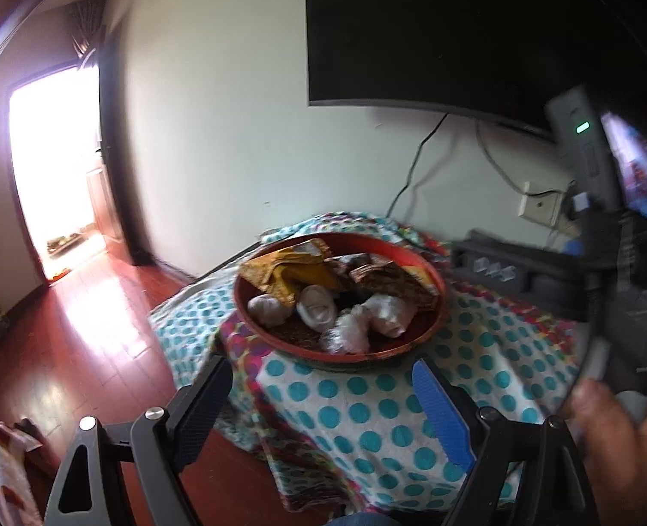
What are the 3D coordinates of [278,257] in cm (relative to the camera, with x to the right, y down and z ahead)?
(-6.3, -0.8, 36.5)

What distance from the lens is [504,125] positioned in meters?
0.350

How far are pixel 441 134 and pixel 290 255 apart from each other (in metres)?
0.440

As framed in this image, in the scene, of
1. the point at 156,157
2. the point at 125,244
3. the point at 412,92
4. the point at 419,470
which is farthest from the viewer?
the point at 125,244

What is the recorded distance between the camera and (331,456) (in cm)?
24.6

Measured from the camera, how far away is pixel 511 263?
0.325 ft

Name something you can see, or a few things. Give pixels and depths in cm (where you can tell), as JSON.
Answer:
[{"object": "brown packet", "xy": [395, 280], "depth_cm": 31.8}, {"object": "dotted cloth", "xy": [369, 418], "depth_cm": 23.3}, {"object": "yellow packet", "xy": [292, 272], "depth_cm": 34.9}, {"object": "red tray", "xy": [429, 327]}]

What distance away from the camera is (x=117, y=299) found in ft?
4.488

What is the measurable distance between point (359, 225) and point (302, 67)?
0.475 metres

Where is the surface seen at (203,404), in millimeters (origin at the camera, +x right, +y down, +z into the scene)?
(-42, 49, 75)

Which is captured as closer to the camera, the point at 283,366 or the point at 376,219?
the point at 283,366

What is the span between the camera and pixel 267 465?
62.6 cm

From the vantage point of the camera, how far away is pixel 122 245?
1.651 m

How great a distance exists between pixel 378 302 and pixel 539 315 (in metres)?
0.329

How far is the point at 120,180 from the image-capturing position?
144.8 centimetres

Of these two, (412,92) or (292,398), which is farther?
(412,92)

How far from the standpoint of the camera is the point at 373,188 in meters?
0.651

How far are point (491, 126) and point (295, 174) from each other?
550mm
